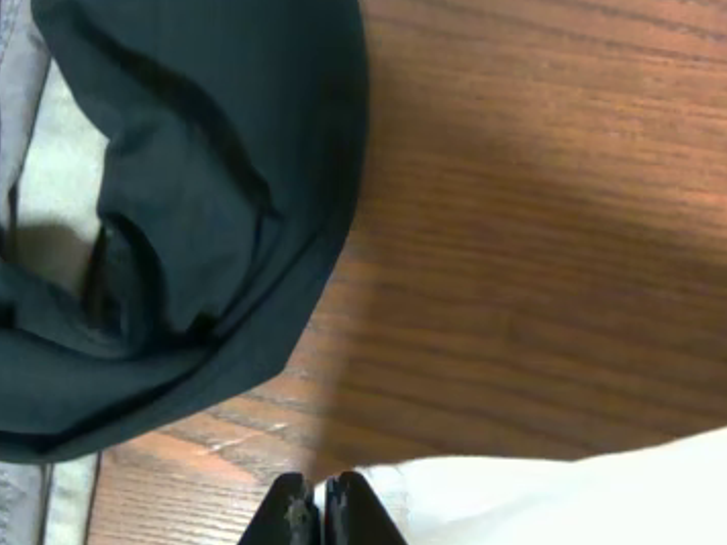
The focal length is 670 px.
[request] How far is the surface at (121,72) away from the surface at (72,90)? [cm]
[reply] 2.0
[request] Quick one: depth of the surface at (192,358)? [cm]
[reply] 24.1
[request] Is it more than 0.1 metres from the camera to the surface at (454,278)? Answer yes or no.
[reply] yes
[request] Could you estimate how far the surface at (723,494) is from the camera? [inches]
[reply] 10.4
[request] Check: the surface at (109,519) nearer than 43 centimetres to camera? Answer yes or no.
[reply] yes
